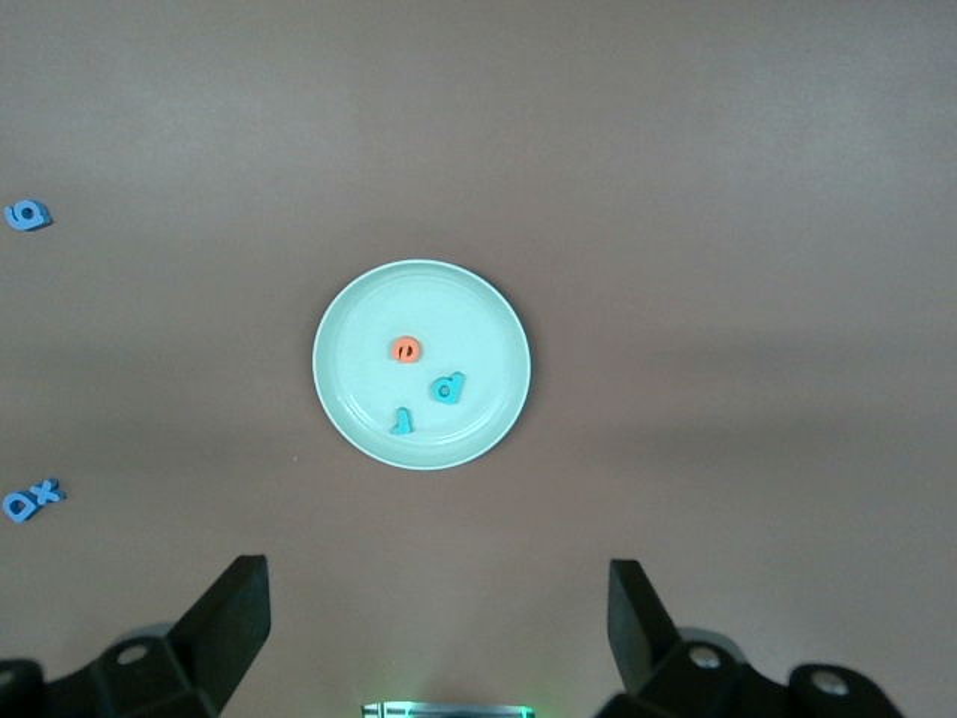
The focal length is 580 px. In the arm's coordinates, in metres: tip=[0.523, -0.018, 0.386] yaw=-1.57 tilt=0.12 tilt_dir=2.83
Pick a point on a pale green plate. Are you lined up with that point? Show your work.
Pale green plate: at (437, 302)
Going straight down, the gripper lands at: (481, 331)
Gap right in the picture: about -0.040 m
Gap up in the picture: about 0.027 m
Picture right, in the arm's axes = (cos(yaw), sin(yaw)) = (cos(-1.57), sin(-1.57)) = (0.001, -1.000)
Picture up, in the arm's axes = (-sin(yaw), cos(yaw)) = (1.000, 0.001)
Move = gap right * picture right + gap up * picture up = -0.040 * (0.001, -1.000) + 0.027 * (1.000, 0.001) = (0.027, 0.040) m
Target = tip + move = (0.523, -0.018) + (0.027, 0.040) = (0.550, 0.022) m
Distance to move = sqrt(0.027^2 + 0.040^2) = 0.048 m
Lined up (within 0.02 m)? 0.048 >= 0.02, so no
